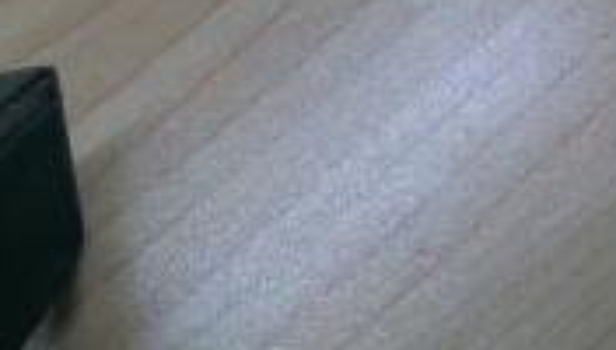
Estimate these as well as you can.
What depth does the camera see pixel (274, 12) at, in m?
0.109

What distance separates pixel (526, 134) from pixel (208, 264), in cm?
4.5

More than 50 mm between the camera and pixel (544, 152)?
Yes.

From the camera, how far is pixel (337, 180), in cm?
10.1

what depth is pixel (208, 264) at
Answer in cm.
9.9

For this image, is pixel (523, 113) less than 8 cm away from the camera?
No.

